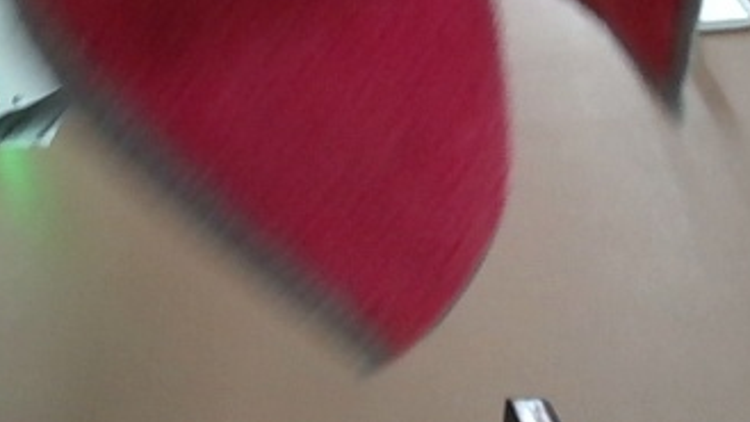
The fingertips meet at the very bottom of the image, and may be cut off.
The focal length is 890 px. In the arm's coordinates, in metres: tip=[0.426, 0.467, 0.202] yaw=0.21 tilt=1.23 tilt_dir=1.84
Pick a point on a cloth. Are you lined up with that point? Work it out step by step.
Cloth: at (286, 1)
Going straight down, the gripper lands at: (253, 416)
Error right in the picture ≈ 0.019 m
Error up in the picture ≈ 0.012 m
Picture right, in the arm's axes = (cos(yaw), sin(yaw)) = (cos(0.21), sin(0.21)) = (0.978, 0.208)
Picture up, in the arm's axes = (-sin(yaw), cos(yaw)) = (-0.208, 0.978)
Move = error right × picture right + error up × picture up = 0.019 × (0.978, 0.208) + 0.012 × (-0.208, 0.978) = (0.016, 0.016) m
New position = tip + move = (0.426, 0.467) + (0.016, 0.016) = (0.442, 0.483) m
Length of the move = √(0.016² + 0.016²) = 0.023 m
Lined up (within 0.02 m)? 0.023 ≥ 0.02, so no
